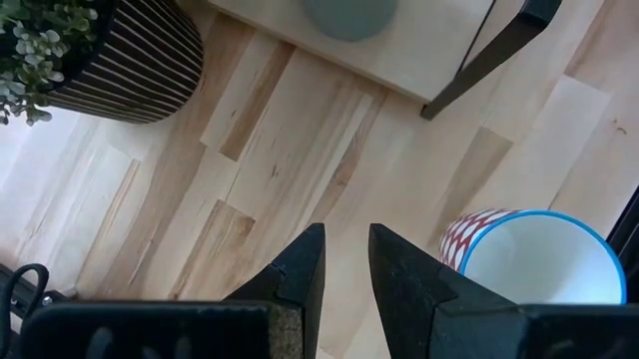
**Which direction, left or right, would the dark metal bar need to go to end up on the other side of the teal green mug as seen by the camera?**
left

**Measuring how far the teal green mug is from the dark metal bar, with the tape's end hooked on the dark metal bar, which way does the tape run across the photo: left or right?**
left

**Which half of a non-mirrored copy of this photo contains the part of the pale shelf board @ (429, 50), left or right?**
right

